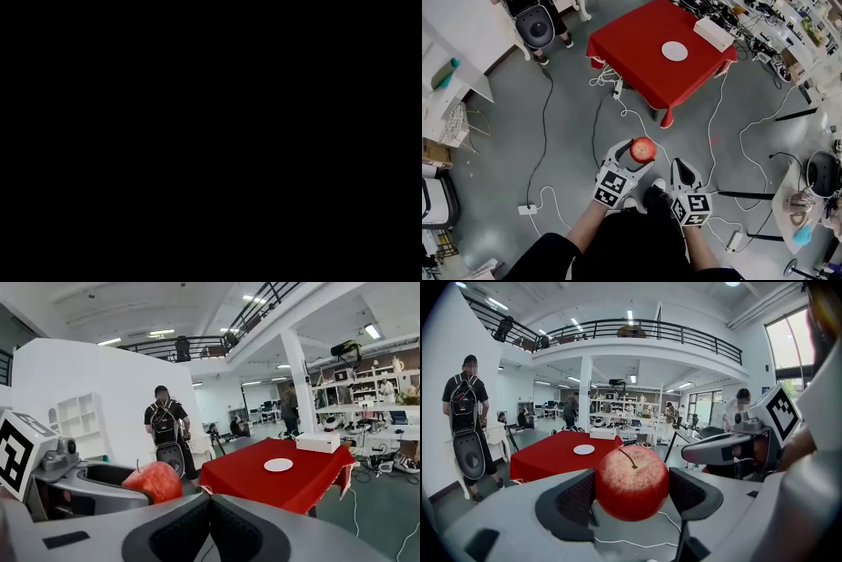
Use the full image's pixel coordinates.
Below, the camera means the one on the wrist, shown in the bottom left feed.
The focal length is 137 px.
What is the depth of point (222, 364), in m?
4.230
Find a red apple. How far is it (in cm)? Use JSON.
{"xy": [154, 483], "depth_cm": 15.1}
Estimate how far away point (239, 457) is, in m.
0.974
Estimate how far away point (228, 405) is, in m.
5.598
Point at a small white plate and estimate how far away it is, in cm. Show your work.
Pixel: (278, 466)
Edge pixels: (263, 466), (292, 466)
Size in the image = 292 − 263 = 29 px
Physical size ≈ 15.2 cm
Distance = focal length × physical size ÷ size in the image = 137 × 15.2 ÷ 29 = 71.8 cm
